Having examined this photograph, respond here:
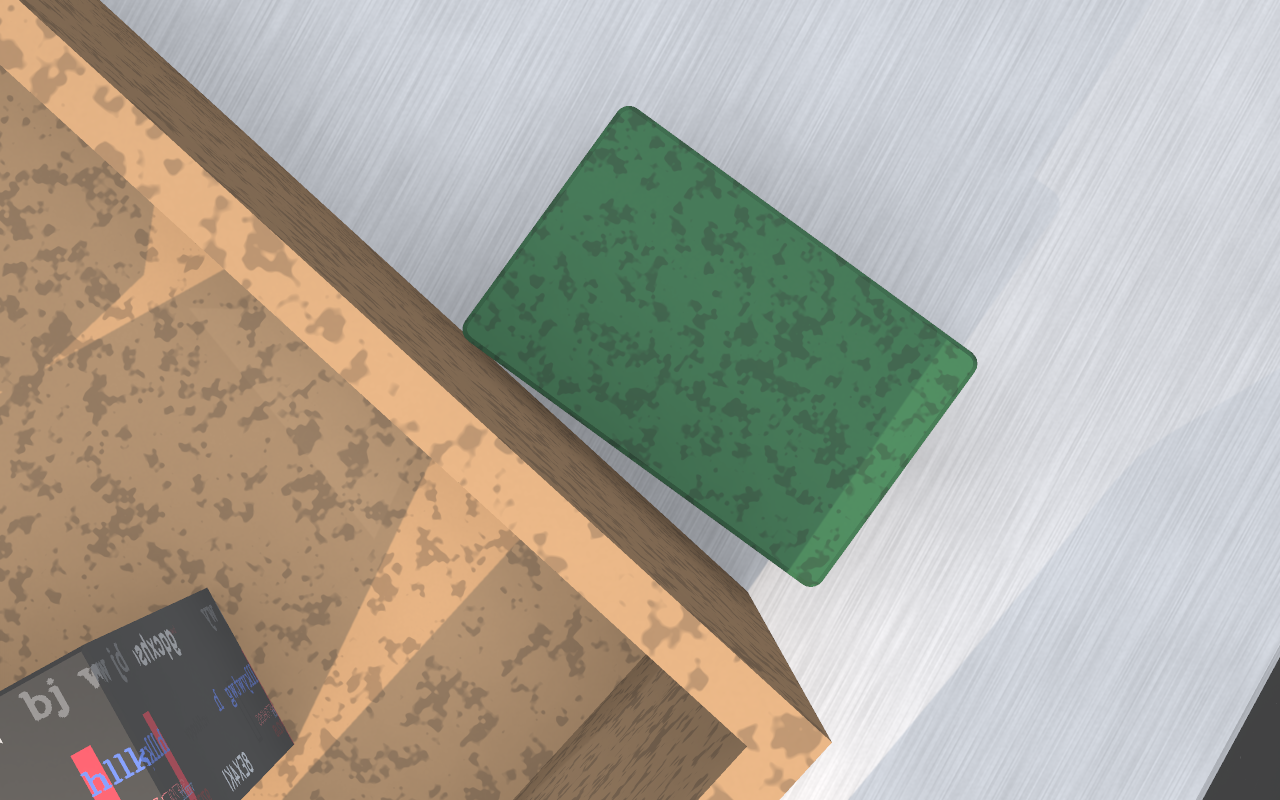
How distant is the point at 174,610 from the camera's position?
363 mm

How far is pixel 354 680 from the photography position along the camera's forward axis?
394mm

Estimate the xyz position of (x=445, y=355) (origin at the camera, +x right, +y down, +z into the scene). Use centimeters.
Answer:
(-3.0, -0.7, 28.3)

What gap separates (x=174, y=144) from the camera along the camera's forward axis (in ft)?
0.744

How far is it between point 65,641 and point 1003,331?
0.687 ft

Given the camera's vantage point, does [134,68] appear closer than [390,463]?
Yes

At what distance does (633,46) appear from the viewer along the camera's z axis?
397mm

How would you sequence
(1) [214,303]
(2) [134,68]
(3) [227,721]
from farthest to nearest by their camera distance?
1. (1) [214,303]
2. (3) [227,721]
3. (2) [134,68]

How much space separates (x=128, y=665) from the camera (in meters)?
0.320

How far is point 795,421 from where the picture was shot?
1.179 feet

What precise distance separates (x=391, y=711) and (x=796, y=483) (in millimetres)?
103

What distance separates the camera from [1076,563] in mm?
398

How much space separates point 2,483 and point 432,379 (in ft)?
0.658

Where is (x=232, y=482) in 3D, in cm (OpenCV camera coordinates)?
(-8.6, 1.7, 39.4)

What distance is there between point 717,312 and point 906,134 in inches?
2.72

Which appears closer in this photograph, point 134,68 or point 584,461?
point 134,68

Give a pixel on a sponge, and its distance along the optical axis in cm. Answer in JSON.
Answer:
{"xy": [719, 346], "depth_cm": 35.9}

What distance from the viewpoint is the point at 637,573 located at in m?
0.227
